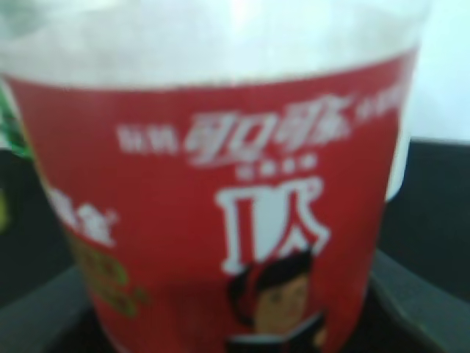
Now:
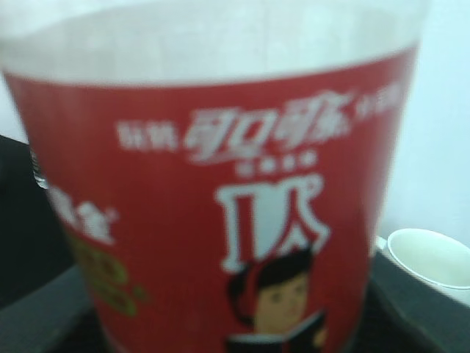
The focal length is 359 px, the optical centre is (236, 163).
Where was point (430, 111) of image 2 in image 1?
out of view
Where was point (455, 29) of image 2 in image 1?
out of view
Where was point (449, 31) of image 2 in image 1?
out of view
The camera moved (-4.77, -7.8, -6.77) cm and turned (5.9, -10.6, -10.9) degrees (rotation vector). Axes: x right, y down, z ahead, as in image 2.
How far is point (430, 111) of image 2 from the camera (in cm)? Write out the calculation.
In image 1: out of view, so can't triangulate
Estimated depth ≈ 47.0 cm
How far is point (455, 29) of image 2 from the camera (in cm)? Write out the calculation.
In image 1: out of view, so can't triangulate
Estimated depth ≈ 42.8 cm
